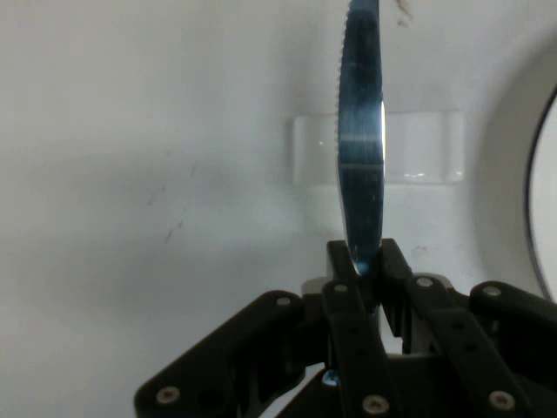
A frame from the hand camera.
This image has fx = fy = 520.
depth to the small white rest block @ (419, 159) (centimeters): 23
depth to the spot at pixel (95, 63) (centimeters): 26
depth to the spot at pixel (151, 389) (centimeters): 11
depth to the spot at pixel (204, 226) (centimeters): 26
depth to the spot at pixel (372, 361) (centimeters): 10
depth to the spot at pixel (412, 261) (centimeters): 24
